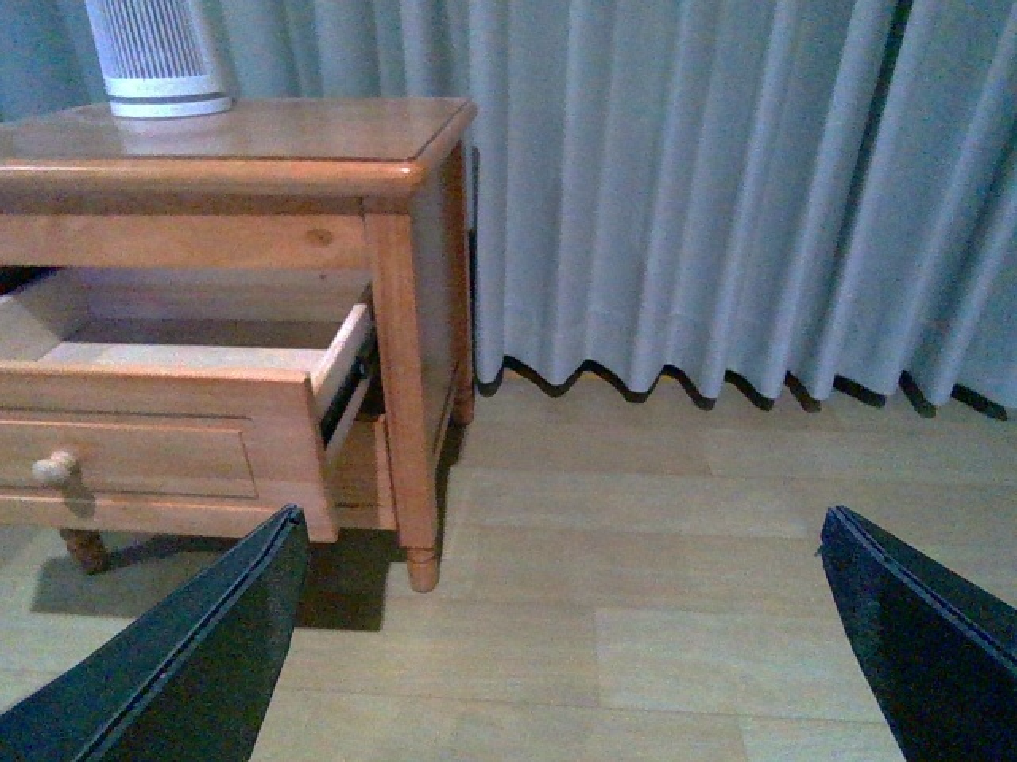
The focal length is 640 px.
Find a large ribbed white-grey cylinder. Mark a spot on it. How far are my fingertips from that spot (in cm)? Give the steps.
Where the fingertips would meet: at (558, 530), depth ~ 10.0 cm
Large ribbed white-grey cylinder: at (156, 56), depth ~ 64.0 cm
Forward = object depth - fingertip depth = 64.0 - 10.0 = 54.0 cm
Right of the fingertips ~ -36.8 cm
Down from the fingertips ~ -36.3 cm
Distance = sqrt(forward**2 + right**2 + down**2) = sqrt(54.0**2 + (-36.8)**2 + (-36.3)**2) = 74.8 cm
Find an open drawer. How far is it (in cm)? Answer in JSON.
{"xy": [159, 453], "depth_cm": 42.5}
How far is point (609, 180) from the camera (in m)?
0.942
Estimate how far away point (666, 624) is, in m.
0.729
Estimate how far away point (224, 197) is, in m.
0.486
